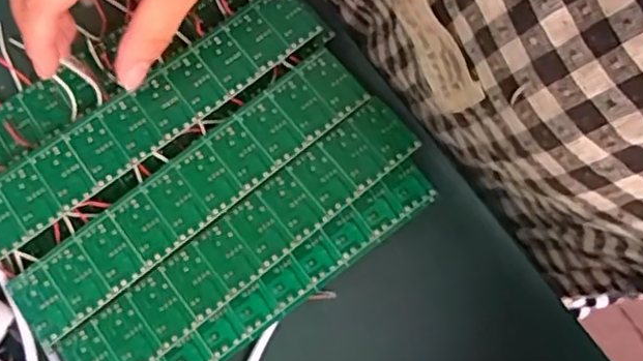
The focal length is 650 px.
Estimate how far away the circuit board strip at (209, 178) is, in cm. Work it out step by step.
Edges: (25, 317), (349, 73)
Actual span ≈ 20.4 cm
Apparent span = sqrt((349 - 25)^2 + (317 - 73)^2) = 406 px
Distance from the camera = focal length * actual span / apparent span = 650 * 20.4 / 406 = 32.7 cm
